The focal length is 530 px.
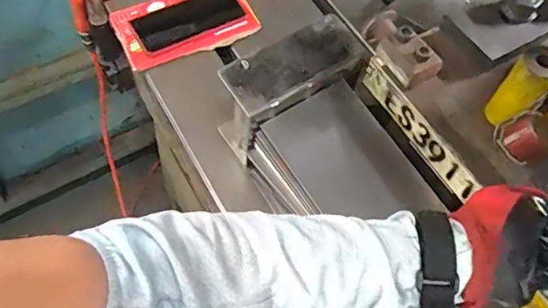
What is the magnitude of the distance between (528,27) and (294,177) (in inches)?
12.98

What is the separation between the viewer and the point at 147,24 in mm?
794

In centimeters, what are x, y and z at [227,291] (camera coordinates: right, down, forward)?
(-2.8, 8.2, 32.9)

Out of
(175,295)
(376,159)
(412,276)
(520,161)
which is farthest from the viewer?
(376,159)

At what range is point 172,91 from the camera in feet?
3.267

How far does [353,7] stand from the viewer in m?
0.853

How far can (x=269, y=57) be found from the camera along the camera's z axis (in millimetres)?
607

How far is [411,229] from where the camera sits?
0.374 m

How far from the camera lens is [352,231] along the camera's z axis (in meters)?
0.361

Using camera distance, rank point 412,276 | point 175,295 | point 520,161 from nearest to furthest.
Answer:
point 175,295 → point 412,276 → point 520,161

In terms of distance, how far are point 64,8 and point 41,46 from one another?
4.65 inches

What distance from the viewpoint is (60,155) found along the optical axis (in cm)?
158.4

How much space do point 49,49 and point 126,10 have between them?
0.498 m

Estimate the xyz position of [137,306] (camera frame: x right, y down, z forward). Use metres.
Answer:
(-0.074, 0.081, 0.296)

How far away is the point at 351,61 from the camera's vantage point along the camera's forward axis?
62.1 cm

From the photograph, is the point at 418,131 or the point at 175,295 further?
the point at 418,131

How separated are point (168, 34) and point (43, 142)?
859 millimetres

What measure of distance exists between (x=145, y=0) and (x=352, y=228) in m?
0.591

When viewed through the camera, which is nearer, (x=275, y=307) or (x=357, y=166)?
(x=275, y=307)

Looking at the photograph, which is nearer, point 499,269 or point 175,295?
point 175,295

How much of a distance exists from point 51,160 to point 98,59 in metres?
0.860

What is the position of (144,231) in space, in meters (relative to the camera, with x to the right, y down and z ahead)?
(-0.076, 0.045, 0.317)

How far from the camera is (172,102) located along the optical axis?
99.6cm
